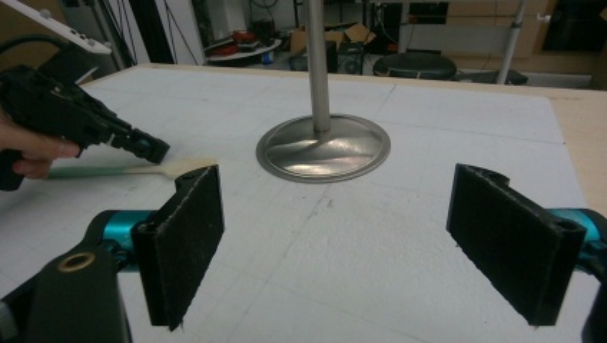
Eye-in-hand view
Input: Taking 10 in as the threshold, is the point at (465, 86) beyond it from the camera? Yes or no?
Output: yes
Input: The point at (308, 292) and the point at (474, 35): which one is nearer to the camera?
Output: Should be the point at (308, 292).
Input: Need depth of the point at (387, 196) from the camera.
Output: About 10.6 in.
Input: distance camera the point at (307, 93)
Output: It's roughly 19.0 in from the lens.
